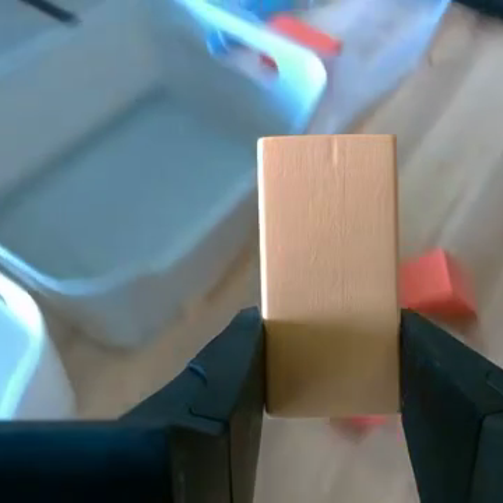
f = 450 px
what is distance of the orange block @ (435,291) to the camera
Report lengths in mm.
256 millimetres
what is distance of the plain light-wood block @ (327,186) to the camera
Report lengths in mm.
97 millimetres
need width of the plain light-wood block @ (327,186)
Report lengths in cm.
2.8 centimetres
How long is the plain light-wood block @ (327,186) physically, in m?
0.059 metres
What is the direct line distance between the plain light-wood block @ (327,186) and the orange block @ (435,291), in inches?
7.1 inches
